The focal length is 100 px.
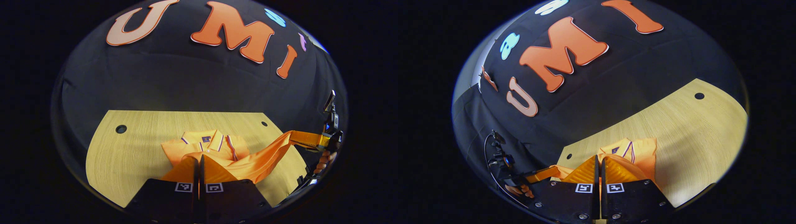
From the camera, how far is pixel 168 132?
40.6 centimetres

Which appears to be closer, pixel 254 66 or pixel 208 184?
pixel 208 184

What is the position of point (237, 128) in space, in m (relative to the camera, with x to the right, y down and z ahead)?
(0.214, 0.089, 0.517)

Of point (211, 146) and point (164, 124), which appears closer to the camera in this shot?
point (211, 146)

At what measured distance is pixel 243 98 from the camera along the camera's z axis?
570 millimetres

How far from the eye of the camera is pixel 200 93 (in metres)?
0.477

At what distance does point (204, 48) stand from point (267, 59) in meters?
0.370

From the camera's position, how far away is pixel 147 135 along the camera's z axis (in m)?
0.365

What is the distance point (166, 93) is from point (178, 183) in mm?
429

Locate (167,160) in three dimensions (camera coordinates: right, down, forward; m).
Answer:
(-0.107, 0.176, 0.294)

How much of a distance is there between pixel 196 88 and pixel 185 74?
0.098 m

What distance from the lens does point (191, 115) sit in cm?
54.2

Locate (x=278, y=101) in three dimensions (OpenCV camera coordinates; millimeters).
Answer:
(696, -129, 661)

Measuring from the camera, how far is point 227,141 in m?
0.419

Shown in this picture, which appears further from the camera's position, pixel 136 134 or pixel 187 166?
pixel 136 134

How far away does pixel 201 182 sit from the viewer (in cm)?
7.6

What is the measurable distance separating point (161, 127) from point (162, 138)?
6.6 centimetres

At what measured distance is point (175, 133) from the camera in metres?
0.412

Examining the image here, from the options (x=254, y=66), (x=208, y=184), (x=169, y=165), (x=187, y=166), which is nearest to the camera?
(x=208, y=184)

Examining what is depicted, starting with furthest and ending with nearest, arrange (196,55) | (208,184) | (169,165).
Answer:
(196,55), (169,165), (208,184)

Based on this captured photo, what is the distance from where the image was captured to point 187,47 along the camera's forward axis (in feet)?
0.982

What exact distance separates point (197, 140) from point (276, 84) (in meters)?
0.671

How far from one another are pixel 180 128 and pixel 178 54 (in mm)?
358
